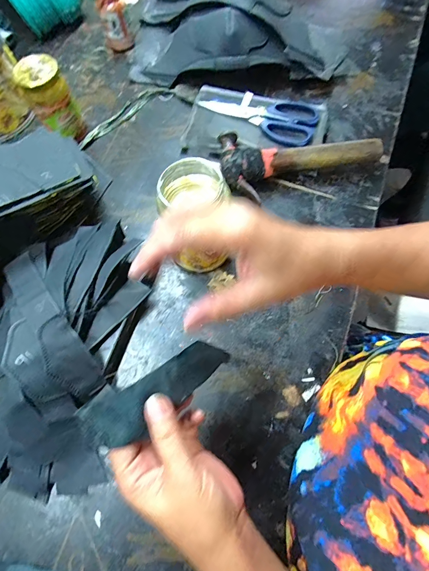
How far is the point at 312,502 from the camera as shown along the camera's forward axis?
276 mm

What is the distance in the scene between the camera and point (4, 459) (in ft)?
1.106

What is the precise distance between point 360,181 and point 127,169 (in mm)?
344

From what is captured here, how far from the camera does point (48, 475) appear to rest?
1.129 ft

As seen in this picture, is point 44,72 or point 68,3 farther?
point 68,3

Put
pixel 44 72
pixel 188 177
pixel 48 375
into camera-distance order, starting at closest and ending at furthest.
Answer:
pixel 48 375, pixel 188 177, pixel 44 72

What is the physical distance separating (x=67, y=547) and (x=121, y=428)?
19.9cm

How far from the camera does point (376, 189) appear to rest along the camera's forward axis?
460 millimetres

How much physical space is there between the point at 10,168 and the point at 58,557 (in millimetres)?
415

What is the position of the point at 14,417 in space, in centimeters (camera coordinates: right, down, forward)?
(-20.3, 13.4, 33.0)

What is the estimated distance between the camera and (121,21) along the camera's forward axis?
1.791 ft

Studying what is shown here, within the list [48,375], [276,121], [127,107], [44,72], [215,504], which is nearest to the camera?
[215,504]

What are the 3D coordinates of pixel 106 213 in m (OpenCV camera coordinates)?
(-0.157, -0.104, 0.470)

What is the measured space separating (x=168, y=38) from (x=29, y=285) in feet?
1.554

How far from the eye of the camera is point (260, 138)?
0.488 meters

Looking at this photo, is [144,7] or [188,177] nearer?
[188,177]

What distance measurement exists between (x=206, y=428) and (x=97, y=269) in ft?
0.722

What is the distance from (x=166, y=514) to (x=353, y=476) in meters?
0.145

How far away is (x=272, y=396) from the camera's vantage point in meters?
0.368

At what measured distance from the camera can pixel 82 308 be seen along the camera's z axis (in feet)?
1.189

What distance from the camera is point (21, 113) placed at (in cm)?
51.0

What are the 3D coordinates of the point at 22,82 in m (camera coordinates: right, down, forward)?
(-0.247, -0.262, 0.417)

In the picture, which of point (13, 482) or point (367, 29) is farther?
point (367, 29)
